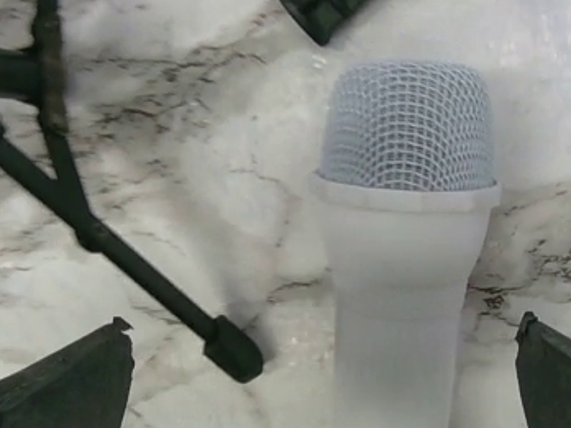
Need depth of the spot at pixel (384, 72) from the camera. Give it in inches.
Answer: About 6.0 inches.
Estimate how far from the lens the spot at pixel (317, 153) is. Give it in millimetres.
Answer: About 201 millimetres.
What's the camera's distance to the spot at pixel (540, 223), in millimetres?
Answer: About 184 millimetres.
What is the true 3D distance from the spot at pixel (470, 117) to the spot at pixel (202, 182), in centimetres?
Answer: About 9.4 centimetres.
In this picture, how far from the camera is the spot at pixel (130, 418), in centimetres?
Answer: About 23.3 centimetres.
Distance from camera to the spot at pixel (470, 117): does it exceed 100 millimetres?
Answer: Yes.
